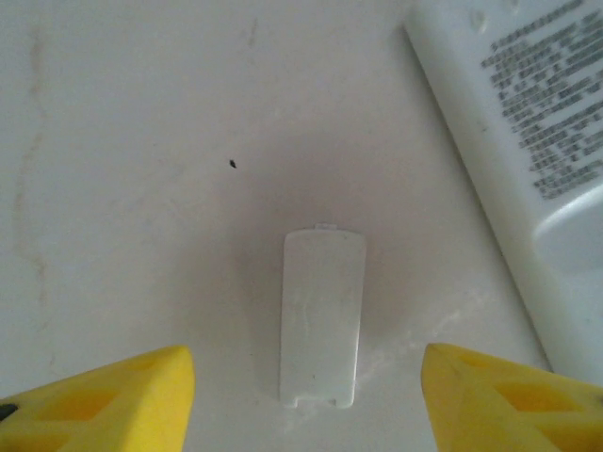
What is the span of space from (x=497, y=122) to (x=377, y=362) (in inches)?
3.14

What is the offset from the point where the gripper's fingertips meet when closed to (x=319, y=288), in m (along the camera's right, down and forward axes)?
(0.004, -0.015, 0.022)

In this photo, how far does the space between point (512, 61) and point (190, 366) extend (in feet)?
0.360

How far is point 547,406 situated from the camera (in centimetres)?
6.8

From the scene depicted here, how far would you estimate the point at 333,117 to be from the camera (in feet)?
0.354

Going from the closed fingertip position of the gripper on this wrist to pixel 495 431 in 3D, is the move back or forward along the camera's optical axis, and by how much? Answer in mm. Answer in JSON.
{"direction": "back", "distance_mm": 33}

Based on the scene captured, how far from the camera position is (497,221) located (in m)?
0.106

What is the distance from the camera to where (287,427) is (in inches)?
4.87

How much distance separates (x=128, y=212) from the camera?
0.110 metres

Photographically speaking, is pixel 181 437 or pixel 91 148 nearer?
pixel 181 437

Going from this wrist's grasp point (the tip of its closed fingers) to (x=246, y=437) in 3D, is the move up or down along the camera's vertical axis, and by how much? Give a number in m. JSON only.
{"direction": "down", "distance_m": 0.037}

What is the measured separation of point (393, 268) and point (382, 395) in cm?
4.4

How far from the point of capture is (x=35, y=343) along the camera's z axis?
116 mm

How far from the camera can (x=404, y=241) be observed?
11.4 cm

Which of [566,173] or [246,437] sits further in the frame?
[246,437]

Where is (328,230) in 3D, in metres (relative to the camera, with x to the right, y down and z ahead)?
(0.008, 0.001, 0.113)

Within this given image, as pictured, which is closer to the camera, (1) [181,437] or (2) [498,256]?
(1) [181,437]

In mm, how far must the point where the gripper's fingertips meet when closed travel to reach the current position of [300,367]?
29

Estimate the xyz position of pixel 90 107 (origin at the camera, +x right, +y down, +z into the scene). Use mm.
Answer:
(-61, -34, 105)

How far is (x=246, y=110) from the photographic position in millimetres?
107

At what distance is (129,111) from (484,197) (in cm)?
10.5

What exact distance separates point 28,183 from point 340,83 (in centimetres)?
9.6

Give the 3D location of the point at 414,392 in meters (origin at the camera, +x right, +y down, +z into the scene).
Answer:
(0.037, 0.056, 0.123)

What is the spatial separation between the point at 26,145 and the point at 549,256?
0.493 feet

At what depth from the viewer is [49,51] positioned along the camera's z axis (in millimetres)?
102
